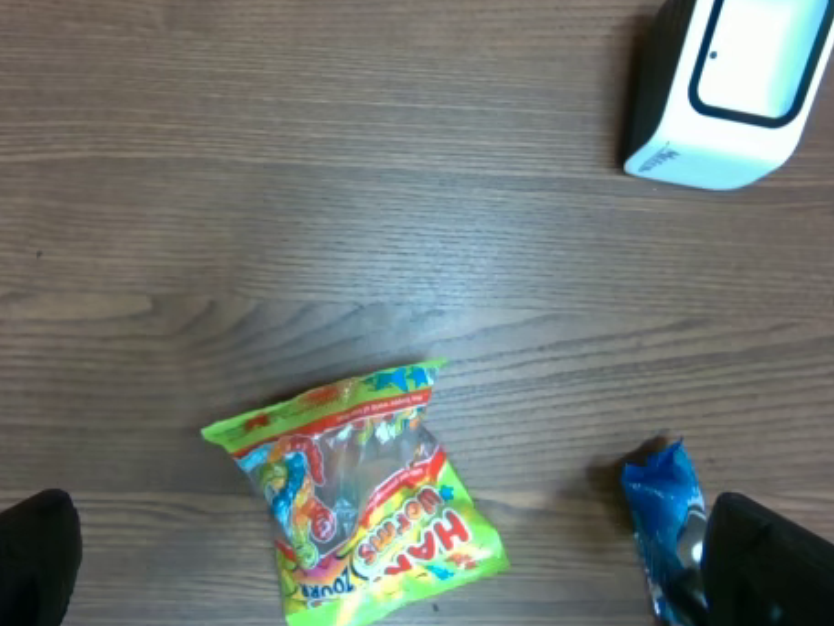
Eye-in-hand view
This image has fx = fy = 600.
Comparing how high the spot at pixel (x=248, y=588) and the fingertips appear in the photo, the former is lower.
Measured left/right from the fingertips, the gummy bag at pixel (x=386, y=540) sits 0.2 centimeters to the right.
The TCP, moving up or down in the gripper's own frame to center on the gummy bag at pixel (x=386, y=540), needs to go 20.5 centimeters down.
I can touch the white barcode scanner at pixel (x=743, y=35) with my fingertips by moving 20.6 centimeters to the right, 6.8 centimeters up and 30.3 centimeters forward.
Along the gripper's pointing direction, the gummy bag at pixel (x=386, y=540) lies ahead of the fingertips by 18.9 centimeters.
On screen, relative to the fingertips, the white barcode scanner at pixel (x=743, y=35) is higher.
